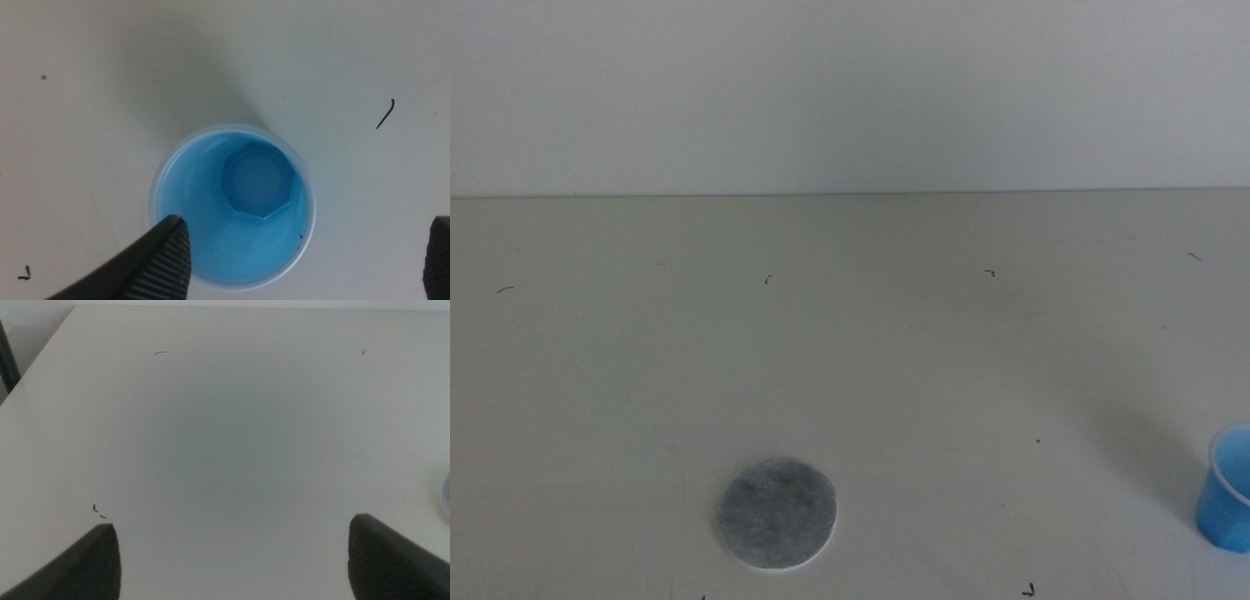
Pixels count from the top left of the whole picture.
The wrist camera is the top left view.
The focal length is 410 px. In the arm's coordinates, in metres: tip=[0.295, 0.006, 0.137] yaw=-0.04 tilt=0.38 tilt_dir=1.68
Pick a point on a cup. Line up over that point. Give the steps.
Cup: pixel (235, 209)
Going straight down, the gripper lands at: (309, 198)
Offset right in the picture: about -0.045 m
Offset up in the picture: about -0.008 m
Picture right, in the arm's axes = (cos(yaw), sin(yaw)) = (cos(-0.04), sin(-0.04)) = (0.999, -0.040)
Picture up, in the arm's axes = (-sin(yaw), cos(yaw)) = (0.040, 0.999)
Move = offset right * picture right + offset up * picture up = -0.045 * (0.999, -0.040) + (-0.008) * (0.040, 0.999) = (-0.045, -0.006) m
New position = tip + move = (0.295, 0.006) + (-0.045, -0.006) = (0.250, 0.000) m
Distance to move = sqrt((-0.045)^2 + (-0.006)^2) = 0.045 m
Lined up already (within 0.02 m)? 0.045 >= 0.02, so no
